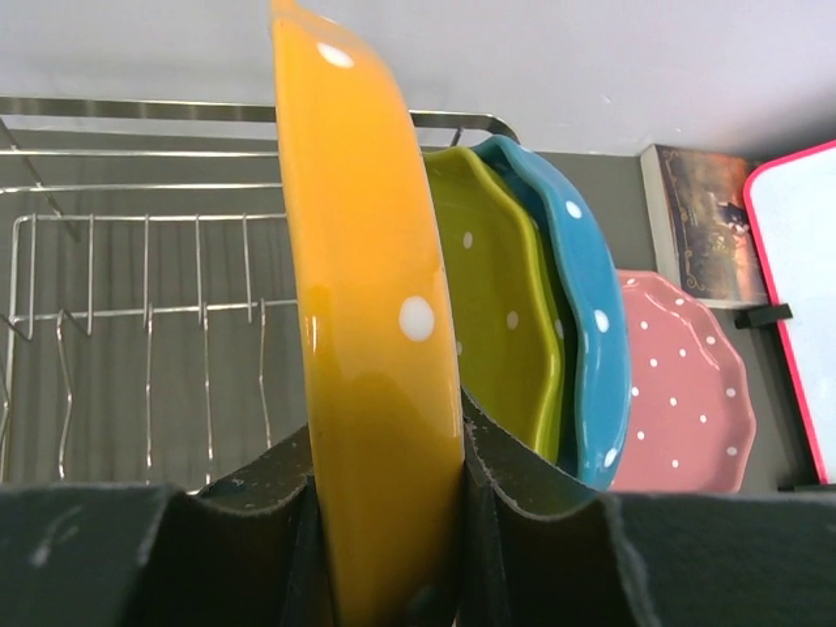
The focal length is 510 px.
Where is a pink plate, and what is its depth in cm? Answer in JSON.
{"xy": [692, 417], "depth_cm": 39.8}
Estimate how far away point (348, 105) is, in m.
0.083
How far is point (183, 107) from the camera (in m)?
0.258
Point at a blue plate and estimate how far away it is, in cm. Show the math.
Position in the image: (546, 195)
Edge pixels: (525, 149), (621, 452)
Span in the image = sqrt((621 - 525)**2 + (452 - 149)**2) = 318 px
Real span ~ 12.3 cm
Distance from the camera = focal length * real span / span in the image = 510 * 12.3 / 318 = 19.7 cm
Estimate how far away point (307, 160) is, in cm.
7.8
